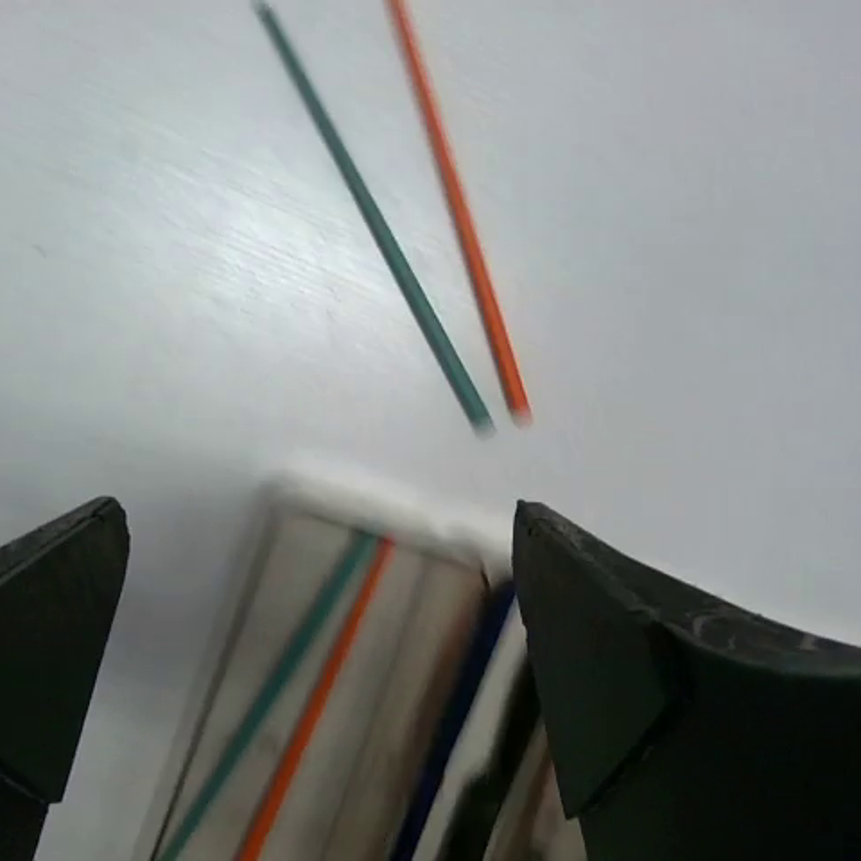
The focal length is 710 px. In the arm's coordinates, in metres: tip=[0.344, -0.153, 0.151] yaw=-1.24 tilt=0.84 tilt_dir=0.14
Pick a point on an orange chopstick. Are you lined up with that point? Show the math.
Orange chopstick: pixel (456, 198)
Where the gripper would land if lowered straight down: (259, 457)
Error right in the picture ~ 0.079 m
Error up in the picture ~ 0.105 m
Picture right, in the arm's axes = (cos(yaw), sin(yaw)) = (cos(-1.24), sin(-1.24)) = (0.325, -0.946)
Picture up, in the arm's axes = (-sin(yaw), cos(yaw)) = (0.946, 0.325)
Move = error right * picture right + error up * picture up = 0.079 * (0.325, -0.946) + 0.105 * (0.946, 0.325) = (0.125, -0.041) m
Goal = tip + move = (0.344, -0.153) + (0.125, -0.041) = (0.469, -0.194) m
Distance to move = sqrt(0.125**2 + (-0.041)**2) = 0.132 m
Lined up (within 0.02 m)? 0.132 >= 0.02, so no
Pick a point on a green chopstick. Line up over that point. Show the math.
Green chopstick: pixel (433, 330)
Where the gripper would land if lowered straight down: (259, 457)
Error right in the picture ~ 0.071 m
Error up in the picture ~ 0.052 m
Picture right, in the arm's axes = (cos(yaw), sin(yaw)) = (cos(-1.24), sin(-1.24)) = (0.325, -0.946)
Picture up, in the arm's axes = (-sin(yaw), cos(yaw)) = (0.946, 0.325)
Move = error right * picture right + error up * picture up = 0.071 * (0.325, -0.946) + 0.052 * (0.946, 0.325) = (0.072, -0.050) m
Goal = tip + move = (0.344, -0.153) + (0.072, -0.050) = (0.416, -0.203) m
Distance to move = sqrt(0.072**2 + (-0.050)**2) = 0.088 m
Lined up before the move (within 0.02 m)? 0.088 >= 0.02, so no
